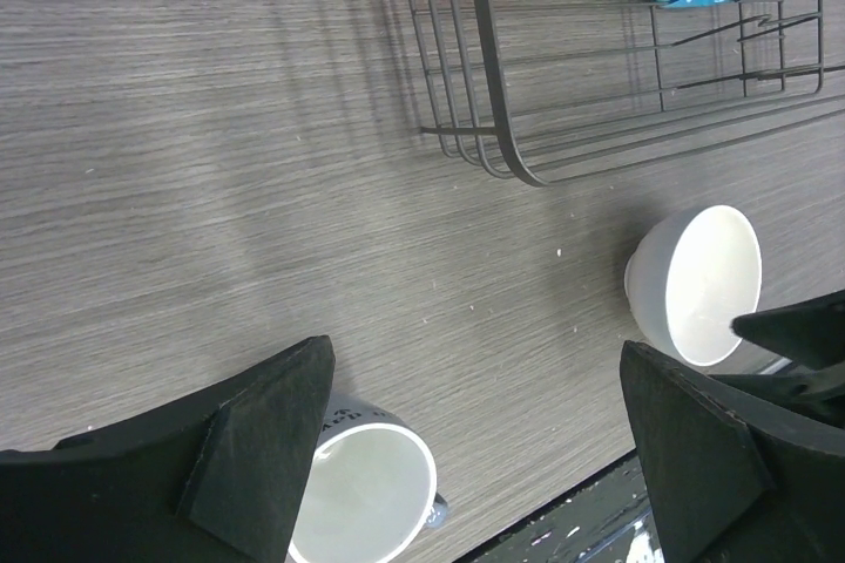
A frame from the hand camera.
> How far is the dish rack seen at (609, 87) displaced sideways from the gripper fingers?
9.8 cm to the right
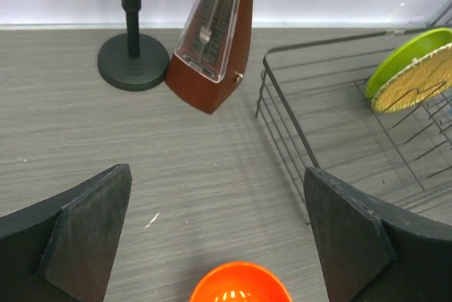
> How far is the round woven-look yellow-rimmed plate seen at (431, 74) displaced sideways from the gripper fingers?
30.9 cm to the right
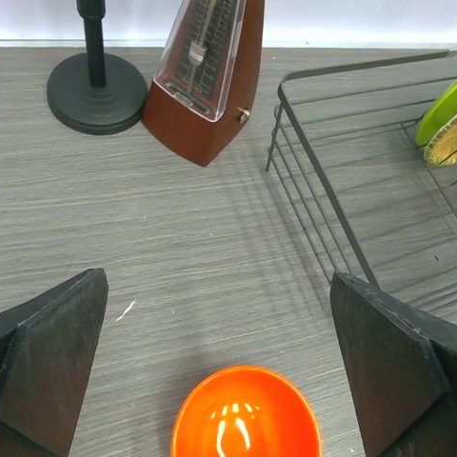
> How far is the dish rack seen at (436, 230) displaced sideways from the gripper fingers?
25.4 cm to the right
